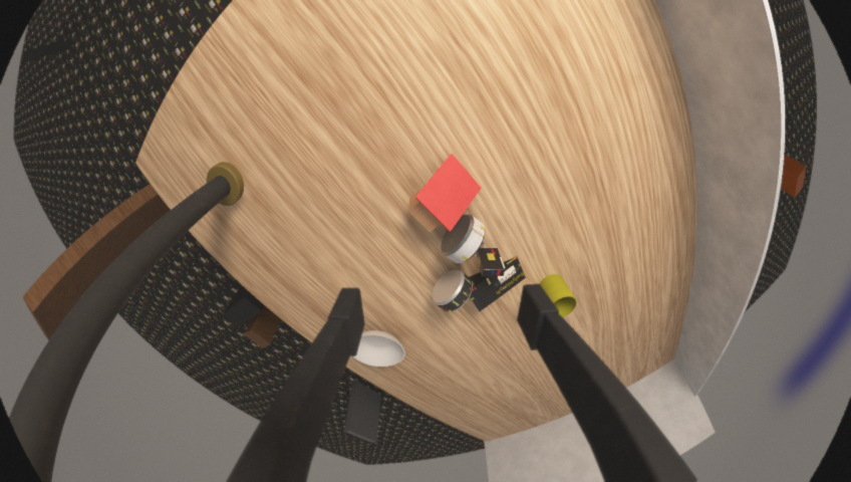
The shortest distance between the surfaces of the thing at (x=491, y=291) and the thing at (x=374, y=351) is 8.5 in.
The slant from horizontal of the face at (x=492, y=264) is 88°.
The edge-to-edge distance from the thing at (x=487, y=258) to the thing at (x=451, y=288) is 1.3 in.
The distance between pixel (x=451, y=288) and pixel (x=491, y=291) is 4.1 in.
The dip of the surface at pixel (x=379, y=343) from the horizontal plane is 2°.
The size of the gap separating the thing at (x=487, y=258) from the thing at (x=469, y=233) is 1.7 in.
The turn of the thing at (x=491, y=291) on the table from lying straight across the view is 29°.
